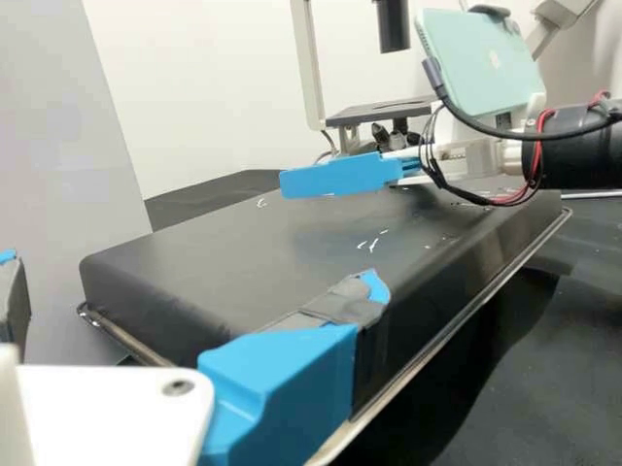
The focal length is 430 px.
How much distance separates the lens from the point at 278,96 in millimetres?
1199

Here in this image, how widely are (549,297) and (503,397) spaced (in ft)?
0.484

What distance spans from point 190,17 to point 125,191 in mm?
924

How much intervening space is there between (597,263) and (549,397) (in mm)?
219

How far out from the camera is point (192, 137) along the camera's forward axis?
120.3cm

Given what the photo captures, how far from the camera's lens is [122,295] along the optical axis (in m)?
0.301

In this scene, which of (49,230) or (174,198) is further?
(174,198)

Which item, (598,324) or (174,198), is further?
(174,198)

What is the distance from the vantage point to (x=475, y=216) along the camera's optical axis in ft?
1.051

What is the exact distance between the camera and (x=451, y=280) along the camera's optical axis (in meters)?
0.262

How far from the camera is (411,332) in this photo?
22.5cm

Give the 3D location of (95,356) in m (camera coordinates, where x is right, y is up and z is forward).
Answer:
(-0.191, -0.110, 0.395)

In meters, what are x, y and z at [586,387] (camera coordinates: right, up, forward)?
(0.188, -0.104, 0.299)

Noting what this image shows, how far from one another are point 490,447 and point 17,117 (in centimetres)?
40.5

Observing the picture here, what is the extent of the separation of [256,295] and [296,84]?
102.8cm

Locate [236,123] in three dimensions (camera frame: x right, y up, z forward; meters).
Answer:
(-0.213, 0.327, 1.284)

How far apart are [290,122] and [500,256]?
0.966m

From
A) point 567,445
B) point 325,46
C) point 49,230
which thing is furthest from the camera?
point 325,46

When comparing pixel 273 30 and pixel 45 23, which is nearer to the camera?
pixel 45 23

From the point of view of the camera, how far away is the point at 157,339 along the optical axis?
10.59 inches

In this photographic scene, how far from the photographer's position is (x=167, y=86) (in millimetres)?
1133

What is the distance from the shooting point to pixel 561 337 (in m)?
0.352

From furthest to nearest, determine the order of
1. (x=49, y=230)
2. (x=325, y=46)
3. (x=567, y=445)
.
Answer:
(x=325, y=46) > (x=49, y=230) > (x=567, y=445)
